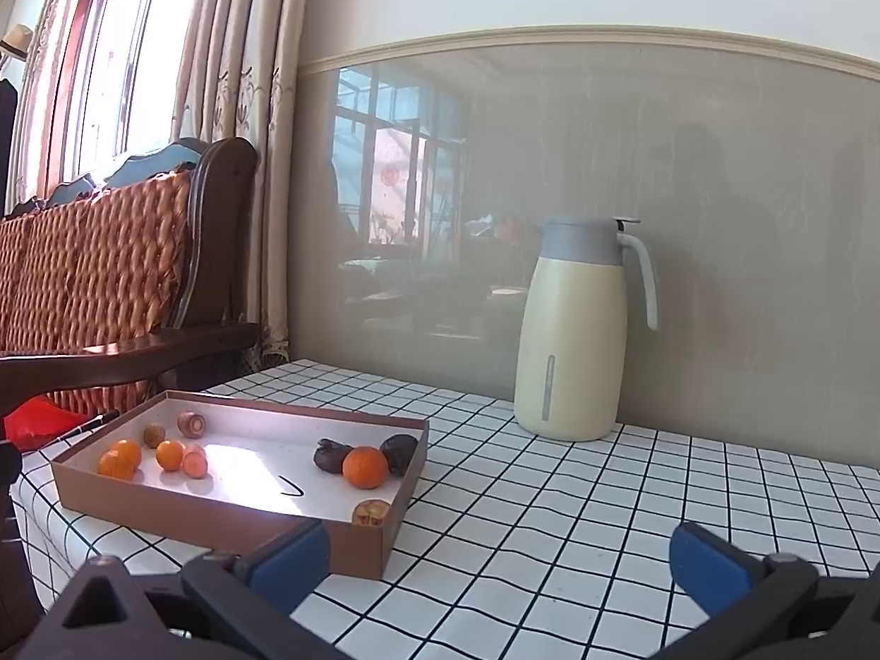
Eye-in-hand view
Suppose two copies of the cream thermos jug slid sideways at the same speed in opposite directions. Which way, left or right, is the one that exits the photo last going?

Left

Keeping the cream thermos jug visible while masking the tangerine at (363,469), from which side of the image should a card slide in: right or left?

Left

